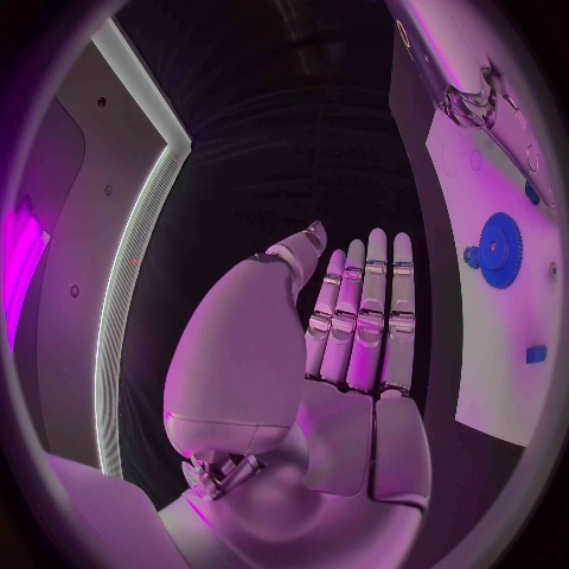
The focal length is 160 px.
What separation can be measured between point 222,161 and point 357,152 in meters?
0.867

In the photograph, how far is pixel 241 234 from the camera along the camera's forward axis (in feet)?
2.414

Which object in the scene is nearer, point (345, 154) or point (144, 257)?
point (345, 154)

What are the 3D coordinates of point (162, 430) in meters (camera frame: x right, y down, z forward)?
(-0.705, 0.671, 0.618)

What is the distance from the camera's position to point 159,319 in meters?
0.784

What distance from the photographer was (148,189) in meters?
0.968

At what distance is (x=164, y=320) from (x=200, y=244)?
1.364 ft

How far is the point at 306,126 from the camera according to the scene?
0.781 metres

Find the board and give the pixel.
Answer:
[486, 357]

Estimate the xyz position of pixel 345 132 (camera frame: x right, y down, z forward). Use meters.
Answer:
(0.318, -0.656, 0.691)

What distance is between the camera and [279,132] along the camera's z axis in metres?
0.836

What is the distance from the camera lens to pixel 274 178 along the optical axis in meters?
0.755

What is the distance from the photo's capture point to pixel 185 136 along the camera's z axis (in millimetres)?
1224

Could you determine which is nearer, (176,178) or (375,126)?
(375,126)

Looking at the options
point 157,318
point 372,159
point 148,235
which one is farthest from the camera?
point 148,235

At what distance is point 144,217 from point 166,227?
0.862 feet

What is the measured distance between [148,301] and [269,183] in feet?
3.198

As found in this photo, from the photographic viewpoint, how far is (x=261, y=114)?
947 millimetres

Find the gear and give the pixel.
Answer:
(498, 249)
